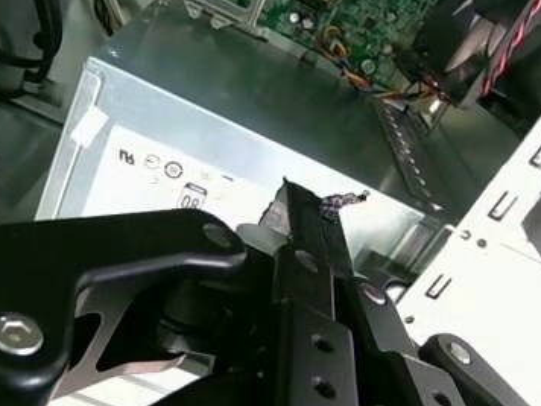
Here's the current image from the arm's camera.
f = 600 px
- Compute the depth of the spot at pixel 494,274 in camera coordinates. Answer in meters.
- Approximately 0.422m.
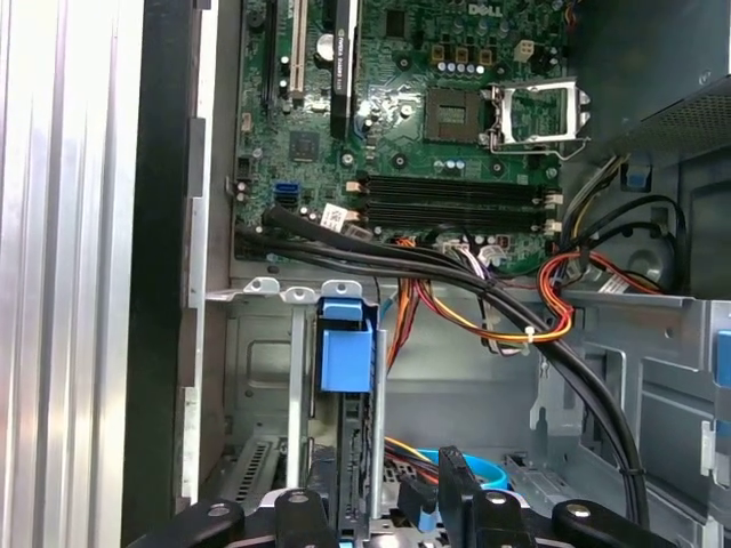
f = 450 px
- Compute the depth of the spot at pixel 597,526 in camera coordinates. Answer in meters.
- Approximately 0.097m.
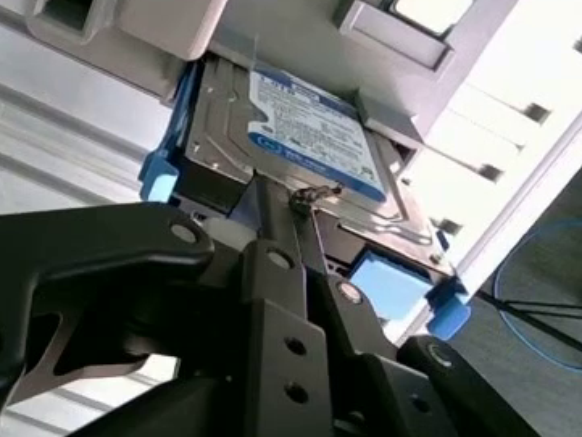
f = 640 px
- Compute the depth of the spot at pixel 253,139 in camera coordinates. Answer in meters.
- Approximately 0.232m.
